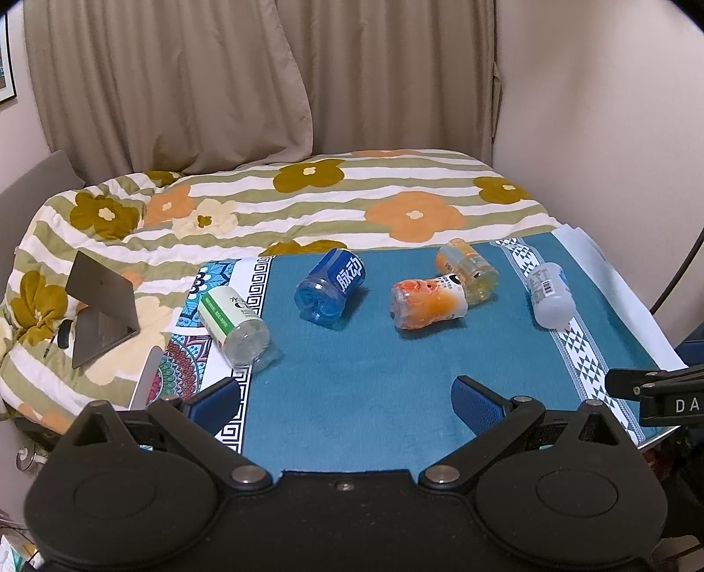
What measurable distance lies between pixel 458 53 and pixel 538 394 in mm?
1491

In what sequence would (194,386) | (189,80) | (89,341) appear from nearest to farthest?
(194,386)
(89,341)
(189,80)

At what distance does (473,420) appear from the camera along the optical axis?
11.7 cm

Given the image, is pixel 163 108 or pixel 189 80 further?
pixel 163 108

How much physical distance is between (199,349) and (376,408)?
23.9cm

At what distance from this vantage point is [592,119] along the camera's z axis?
69.6cm

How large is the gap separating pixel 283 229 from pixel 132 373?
578mm

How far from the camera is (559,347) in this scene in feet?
1.185

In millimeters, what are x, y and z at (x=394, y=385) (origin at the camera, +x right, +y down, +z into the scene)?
(53, 88, 350)

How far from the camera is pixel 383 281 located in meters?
0.469

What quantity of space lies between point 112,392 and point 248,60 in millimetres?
1259

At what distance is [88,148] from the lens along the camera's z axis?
3.597ft

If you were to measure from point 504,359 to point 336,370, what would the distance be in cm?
20.2

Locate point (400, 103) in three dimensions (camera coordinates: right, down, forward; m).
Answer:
(0.251, -0.931, 1.291)

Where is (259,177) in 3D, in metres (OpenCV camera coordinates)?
(-0.327, -0.490, 1.157)

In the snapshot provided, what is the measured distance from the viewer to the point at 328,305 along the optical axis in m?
0.388

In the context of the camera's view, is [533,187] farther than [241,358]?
Yes

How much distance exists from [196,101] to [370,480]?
154.0cm

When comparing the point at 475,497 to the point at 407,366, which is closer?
the point at 475,497

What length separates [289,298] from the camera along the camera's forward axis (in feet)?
1.496

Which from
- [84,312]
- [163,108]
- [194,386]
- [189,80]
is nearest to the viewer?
[194,386]

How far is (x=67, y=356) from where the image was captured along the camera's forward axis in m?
0.626

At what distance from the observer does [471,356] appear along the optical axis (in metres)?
0.368
